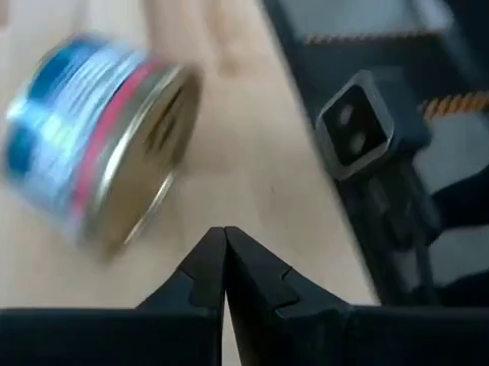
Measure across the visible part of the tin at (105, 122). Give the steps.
Actual size: about 6.4 cm
Edge pixels: (47, 209), (151, 54)
Size in the image = sqrt((151 - 47)^2 + (209 - 54)^2) = 187 px
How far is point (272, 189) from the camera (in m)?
0.194
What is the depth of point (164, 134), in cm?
12.7
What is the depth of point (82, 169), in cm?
9.9
